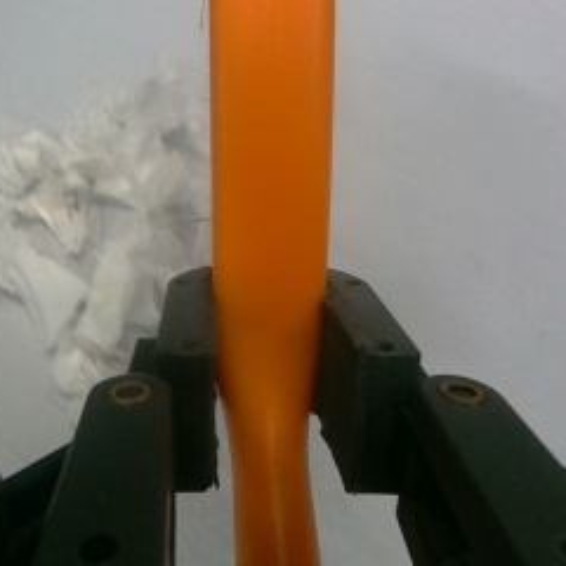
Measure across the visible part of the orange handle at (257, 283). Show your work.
Real size ~ 2.0 cm
Opposite edges: (215, 283), (324, 283)
Size in the image = 324 - 215 = 109 px
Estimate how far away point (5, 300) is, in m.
0.243
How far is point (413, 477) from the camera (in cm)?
7.4
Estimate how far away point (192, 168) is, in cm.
25.2
